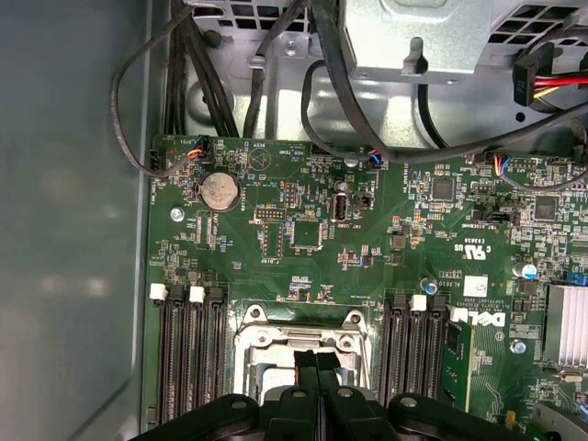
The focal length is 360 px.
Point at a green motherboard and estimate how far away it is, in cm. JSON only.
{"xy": [384, 265], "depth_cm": 20.2}
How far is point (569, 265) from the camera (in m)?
0.201
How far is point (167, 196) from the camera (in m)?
0.202
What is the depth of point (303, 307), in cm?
20.3
